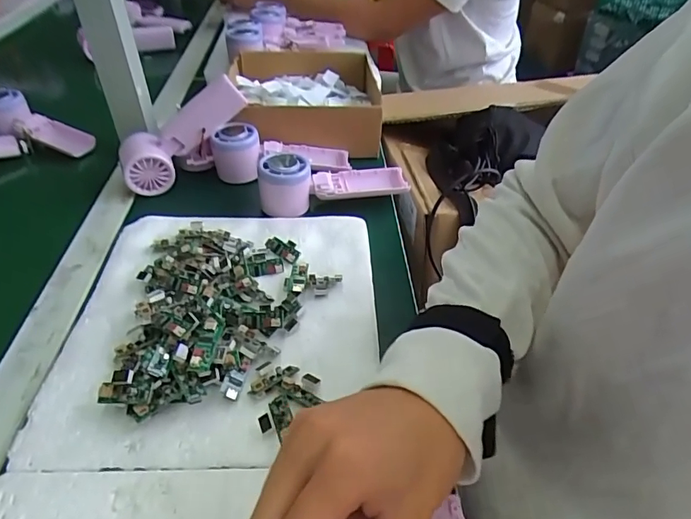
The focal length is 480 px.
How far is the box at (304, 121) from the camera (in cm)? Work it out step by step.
Endpoints: (233, 119), (382, 119)
Real size ≈ 21.1 cm
Size in the image = 382 − 233 = 149 px
Depth = focal length × real size ÷ size in the image = 480 × 21.1 ÷ 149 = 68.0 cm
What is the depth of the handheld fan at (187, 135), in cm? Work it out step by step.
Endpoints: (124, 181), (239, 91)
Real size ≈ 16.6 cm
Size in the image = √((239 − 124)² + (181 − 91)²) = 146 px
Depth = focal length × real size ÷ size in the image = 480 × 16.6 ÷ 146 = 54.6 cm
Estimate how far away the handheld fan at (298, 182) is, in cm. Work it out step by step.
Endpoints: (258, 184), (408, 184)
Real size ≈ 16.8 cm
Size in the image = 408 − 258 = 150 px
Depth = focal length × real size ÷ size in the image = 480 × 16.8 ÷ 150 = 53.8 cm
